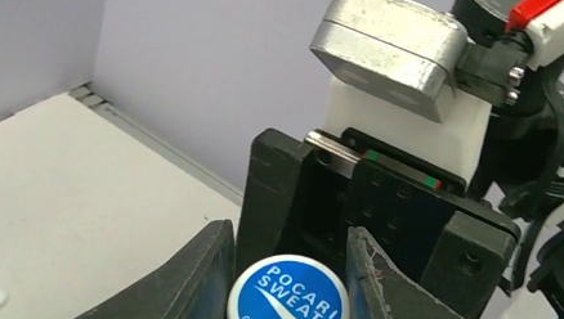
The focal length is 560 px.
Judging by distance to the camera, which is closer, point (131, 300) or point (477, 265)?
point (131, 300)

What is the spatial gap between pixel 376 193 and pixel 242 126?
0.791 meters

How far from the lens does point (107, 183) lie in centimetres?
89.5

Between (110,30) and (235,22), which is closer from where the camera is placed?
(235,22)

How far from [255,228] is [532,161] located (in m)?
0.148

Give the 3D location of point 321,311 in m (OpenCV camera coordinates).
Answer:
(0.009, 0.035, 0.127)

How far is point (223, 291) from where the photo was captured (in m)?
0.124

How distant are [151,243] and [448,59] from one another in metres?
0.739

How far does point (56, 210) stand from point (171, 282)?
78.4 cm

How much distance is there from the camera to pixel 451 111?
181 mm

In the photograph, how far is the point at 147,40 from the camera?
3.248ft

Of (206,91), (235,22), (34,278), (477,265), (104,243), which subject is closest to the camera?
(477,265)

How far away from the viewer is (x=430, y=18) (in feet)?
0.513

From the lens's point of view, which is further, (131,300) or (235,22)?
(235,22)

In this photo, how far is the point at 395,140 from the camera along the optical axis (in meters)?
0.201

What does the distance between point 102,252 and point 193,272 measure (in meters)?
0.734

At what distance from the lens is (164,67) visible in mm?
998

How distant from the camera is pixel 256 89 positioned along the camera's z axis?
3.061ft

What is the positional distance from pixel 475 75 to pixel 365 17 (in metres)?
0.036

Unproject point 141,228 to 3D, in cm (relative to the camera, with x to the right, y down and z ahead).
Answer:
(-21.1, 10.4, 85.0)

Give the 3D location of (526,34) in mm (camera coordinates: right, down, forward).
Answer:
(71, -37, 159)

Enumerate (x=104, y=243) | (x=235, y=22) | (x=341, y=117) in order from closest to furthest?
(x=341, y=117), (x=104, y=243), (x=235, y=22)

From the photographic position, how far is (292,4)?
84.3 cm
